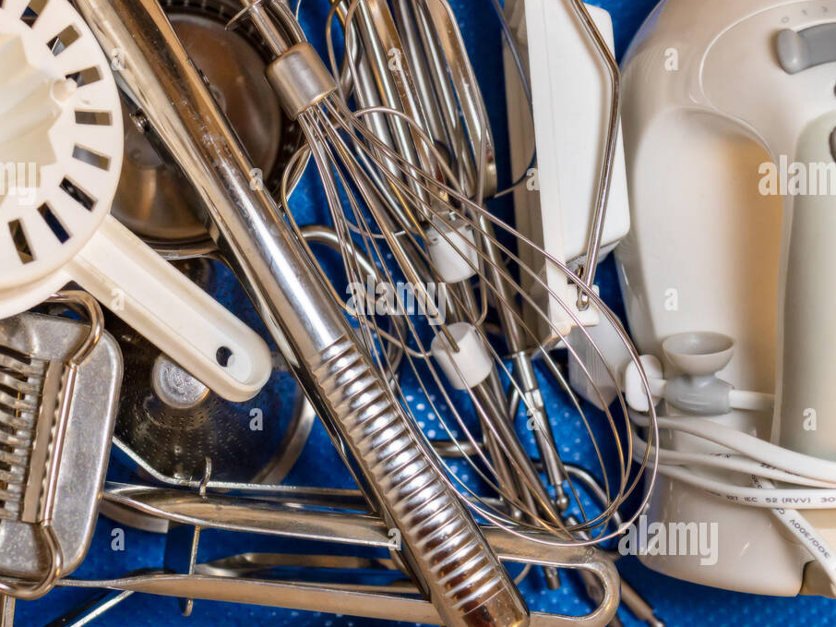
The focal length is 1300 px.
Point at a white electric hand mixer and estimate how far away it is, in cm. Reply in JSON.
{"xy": [770, 268], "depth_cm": 41.3}
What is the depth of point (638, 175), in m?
0.41
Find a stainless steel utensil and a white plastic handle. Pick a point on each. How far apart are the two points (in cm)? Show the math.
Stainless steel utensil: pixel (287, 278), depth: about 36.5 cm
White plastic handle: pixel (173, 313), depth: about 36.7 cm
Gap in the image plane: about 3.4 cm
Depth gap = 36.7 - 36.5 = 0.2 cm
Total distance = sqrt(gap in the image plane^2 + depth gap^2) = sqrt(3.4^2 + 0.2^2) = 3.4 cm
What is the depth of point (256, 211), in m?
0.36
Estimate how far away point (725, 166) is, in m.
0.41
